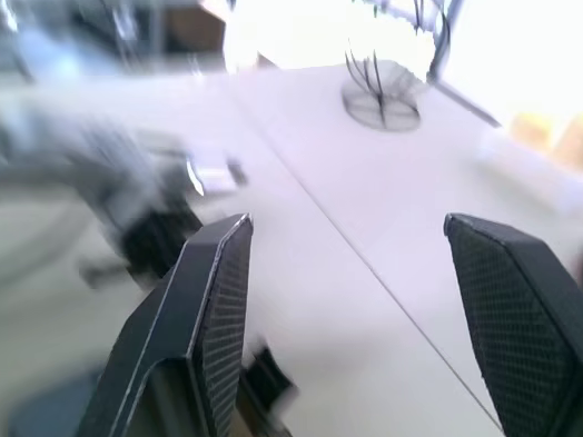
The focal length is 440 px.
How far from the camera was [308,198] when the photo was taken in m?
0.547

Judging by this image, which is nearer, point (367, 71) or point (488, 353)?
point (488, 353)

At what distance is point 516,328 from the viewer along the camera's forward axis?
0.072m

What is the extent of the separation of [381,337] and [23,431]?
28.2cm

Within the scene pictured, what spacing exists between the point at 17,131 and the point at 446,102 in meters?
0.791

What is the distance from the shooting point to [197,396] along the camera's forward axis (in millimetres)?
65

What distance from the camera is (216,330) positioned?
2.75 inches

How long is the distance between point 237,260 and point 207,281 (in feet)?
0.049

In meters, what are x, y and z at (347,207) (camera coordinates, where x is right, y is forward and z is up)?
(0.070, 0.546, 0.014)

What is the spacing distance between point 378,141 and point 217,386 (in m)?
0.651

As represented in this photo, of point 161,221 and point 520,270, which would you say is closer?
point 520,270

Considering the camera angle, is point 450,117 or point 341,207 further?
point 450,117

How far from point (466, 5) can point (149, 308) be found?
104.1 centimetres

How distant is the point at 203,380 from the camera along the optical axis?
0.210 feet

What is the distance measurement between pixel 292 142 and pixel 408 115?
24.8cm

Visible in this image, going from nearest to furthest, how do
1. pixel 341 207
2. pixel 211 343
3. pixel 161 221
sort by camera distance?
1. pixel 211 343
2. pixel 161 221
3. pixel 341 207

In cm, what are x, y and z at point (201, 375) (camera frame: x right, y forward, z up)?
(-1.3, 6.4, -2.2)

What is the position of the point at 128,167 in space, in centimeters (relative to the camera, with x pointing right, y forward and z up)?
(-11.8, 31.4, 3.7)

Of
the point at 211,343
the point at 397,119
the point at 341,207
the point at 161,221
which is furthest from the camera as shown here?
the point at 397,119

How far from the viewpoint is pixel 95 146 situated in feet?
1.018

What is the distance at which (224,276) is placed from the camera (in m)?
0.076

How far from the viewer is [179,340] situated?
0.203ft

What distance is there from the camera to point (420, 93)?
834 millimetres
